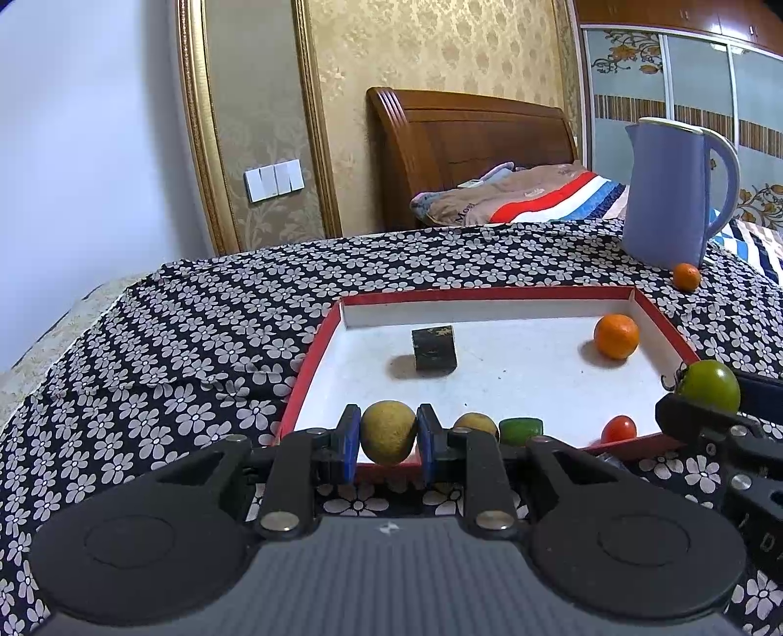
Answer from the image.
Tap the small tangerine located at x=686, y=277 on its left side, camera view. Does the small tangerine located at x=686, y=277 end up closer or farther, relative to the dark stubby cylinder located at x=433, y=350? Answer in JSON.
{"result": "farther"}

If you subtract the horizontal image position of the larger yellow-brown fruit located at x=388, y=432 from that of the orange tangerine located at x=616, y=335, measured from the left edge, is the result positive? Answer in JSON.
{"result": "yes"}

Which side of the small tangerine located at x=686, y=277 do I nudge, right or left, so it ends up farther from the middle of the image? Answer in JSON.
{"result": "left"}

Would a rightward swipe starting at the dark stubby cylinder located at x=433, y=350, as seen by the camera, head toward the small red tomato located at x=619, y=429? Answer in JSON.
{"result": "yes"}

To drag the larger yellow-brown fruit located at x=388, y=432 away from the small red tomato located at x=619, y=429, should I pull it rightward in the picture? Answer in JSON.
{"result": "no"}

